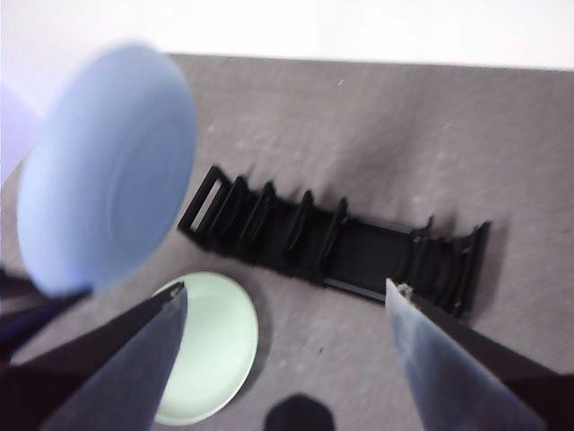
### Tell me how far the end effector's fingertips are from the blue plate at (108, 165). Give it in centimetres. A rough figure will do. Digits only.
20

### Straight-line distance, gripper fingertips to the rack at (332, 237)? Give it in centimetres. A rough figure will do. Digits only.
44

